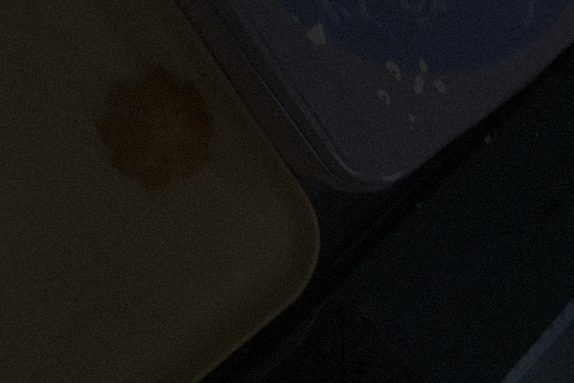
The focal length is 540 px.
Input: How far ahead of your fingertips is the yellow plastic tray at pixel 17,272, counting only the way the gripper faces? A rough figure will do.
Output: about 4 cm
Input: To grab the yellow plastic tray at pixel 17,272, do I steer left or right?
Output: left
